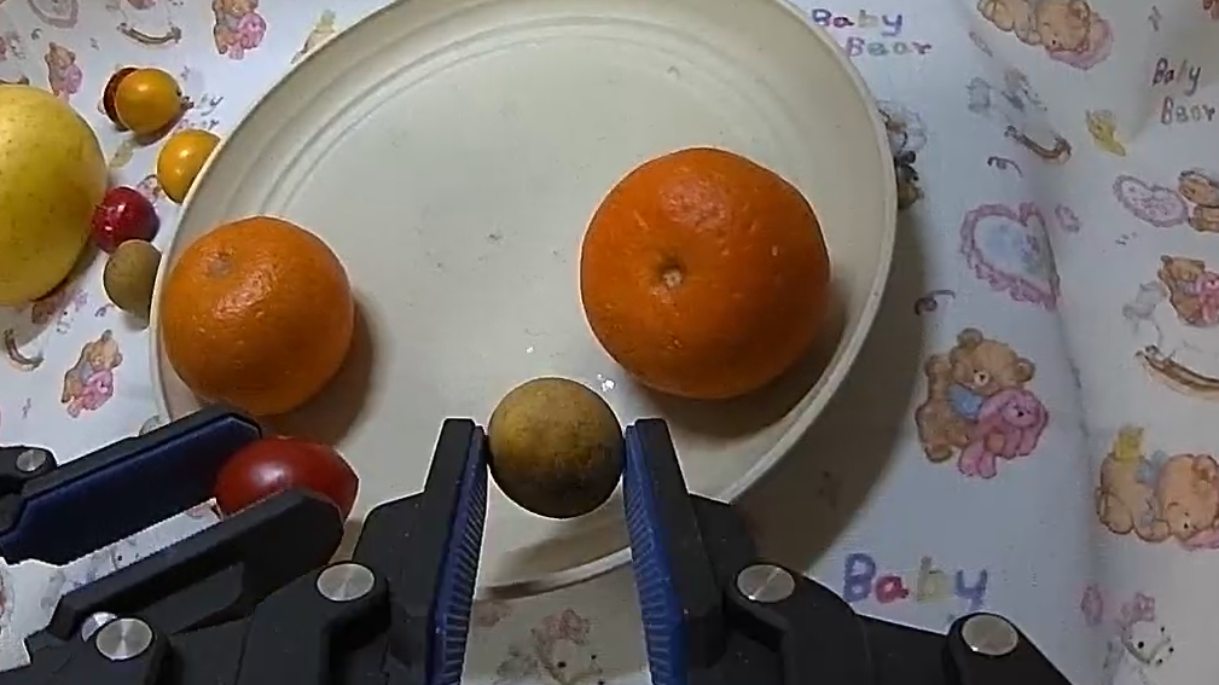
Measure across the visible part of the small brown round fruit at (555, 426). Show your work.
True span: about 2.4 cm
Edge pixels: (555, 377), (555, 518)
Apparent span = 518 - 377 = 141 px
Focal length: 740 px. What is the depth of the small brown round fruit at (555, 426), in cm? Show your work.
Distance from the camera = focal length * true span / apparent span = 740 * 2.4 / 141 = 12.6 cm
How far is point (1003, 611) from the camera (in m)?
0.115
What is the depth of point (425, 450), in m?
0.169
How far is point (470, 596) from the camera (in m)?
0.091
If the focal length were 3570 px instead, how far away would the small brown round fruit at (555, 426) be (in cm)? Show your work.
Distance from the camera = focal length * true span / apparent span = 3570 * 2.4 / 141 = 60.8 cm
